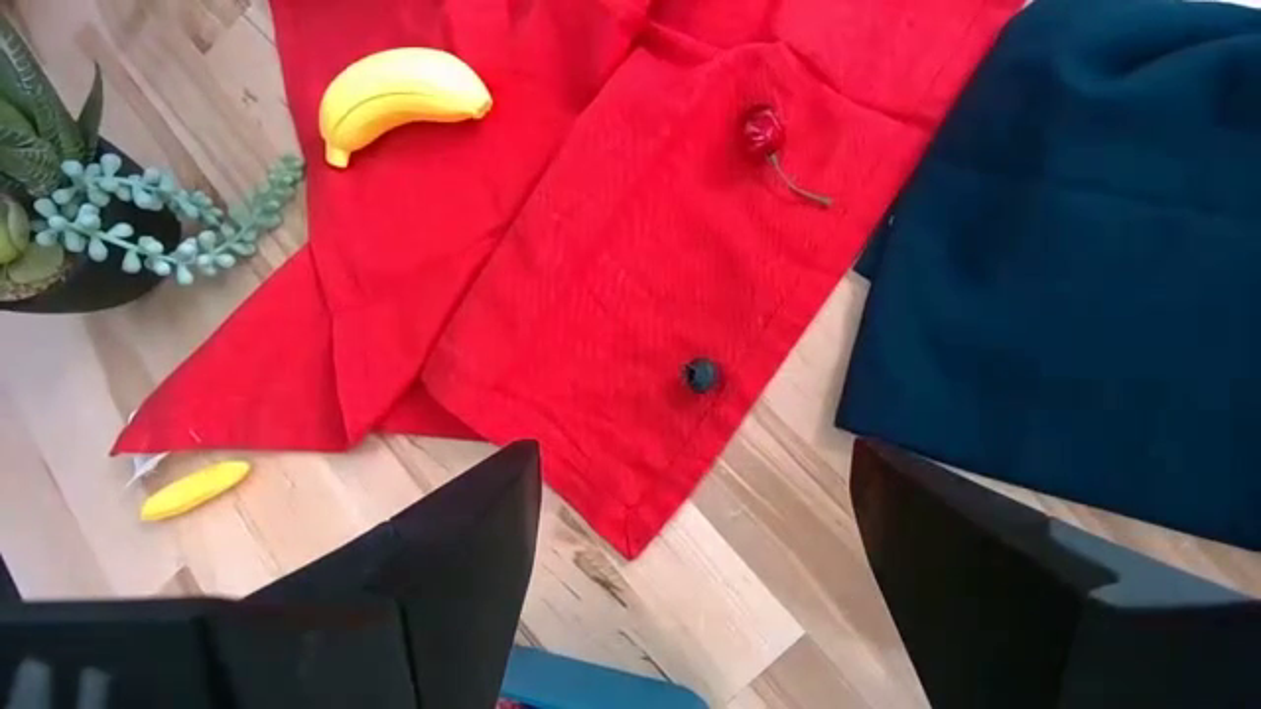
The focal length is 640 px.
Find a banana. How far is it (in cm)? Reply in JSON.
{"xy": [408, 85], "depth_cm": 30.9}
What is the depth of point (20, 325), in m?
0.379
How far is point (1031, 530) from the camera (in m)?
0.070
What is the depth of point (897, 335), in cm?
26.0
